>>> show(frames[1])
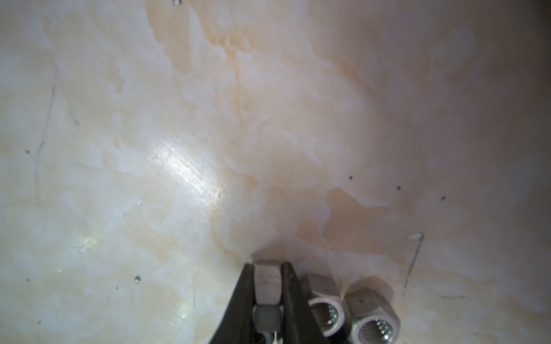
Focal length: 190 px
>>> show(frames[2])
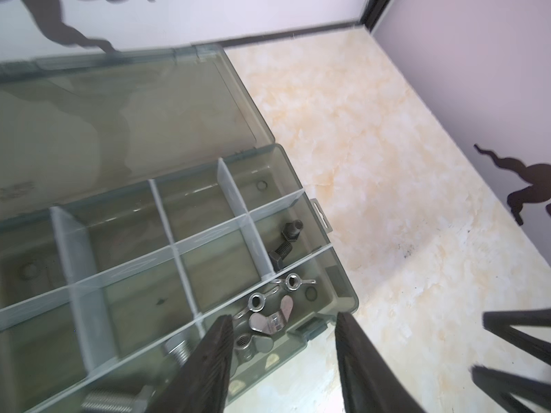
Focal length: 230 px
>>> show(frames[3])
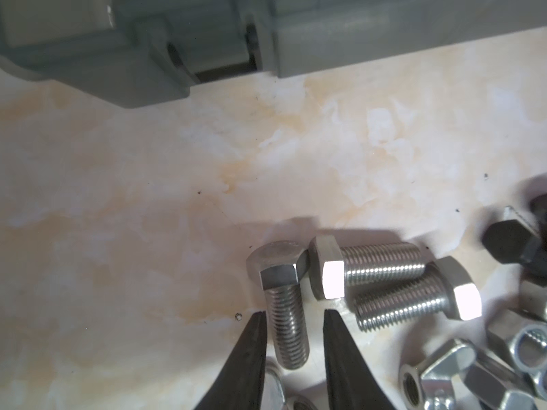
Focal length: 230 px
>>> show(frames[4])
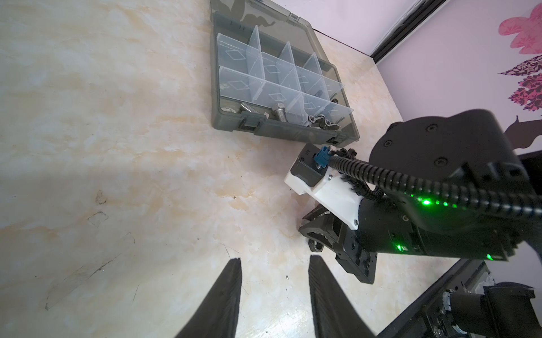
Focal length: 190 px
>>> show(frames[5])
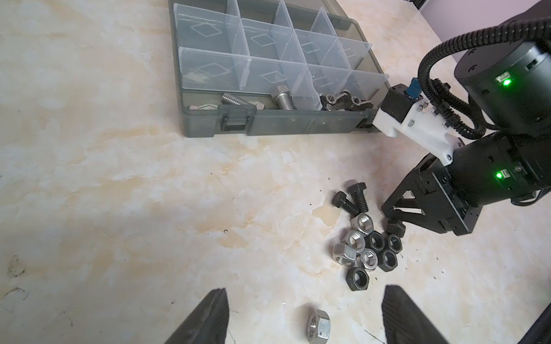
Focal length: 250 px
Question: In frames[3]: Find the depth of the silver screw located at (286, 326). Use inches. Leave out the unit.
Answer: 3.9

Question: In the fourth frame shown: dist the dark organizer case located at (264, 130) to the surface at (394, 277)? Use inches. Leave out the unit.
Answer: 14.2

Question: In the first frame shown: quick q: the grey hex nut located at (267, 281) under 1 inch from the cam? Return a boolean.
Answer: False

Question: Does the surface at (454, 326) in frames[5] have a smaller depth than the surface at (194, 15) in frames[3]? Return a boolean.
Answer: False

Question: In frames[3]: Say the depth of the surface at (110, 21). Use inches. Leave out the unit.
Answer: 2.3

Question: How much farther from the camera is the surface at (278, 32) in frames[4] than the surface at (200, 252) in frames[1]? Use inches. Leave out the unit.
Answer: 15.3

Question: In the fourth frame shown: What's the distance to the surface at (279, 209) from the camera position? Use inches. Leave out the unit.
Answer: 11.6

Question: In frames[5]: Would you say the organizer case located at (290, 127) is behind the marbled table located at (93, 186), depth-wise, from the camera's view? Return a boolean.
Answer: True

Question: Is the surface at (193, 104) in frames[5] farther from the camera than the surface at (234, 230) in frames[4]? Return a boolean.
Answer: True

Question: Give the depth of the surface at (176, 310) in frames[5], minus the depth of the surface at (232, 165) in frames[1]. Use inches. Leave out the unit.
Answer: 5.1

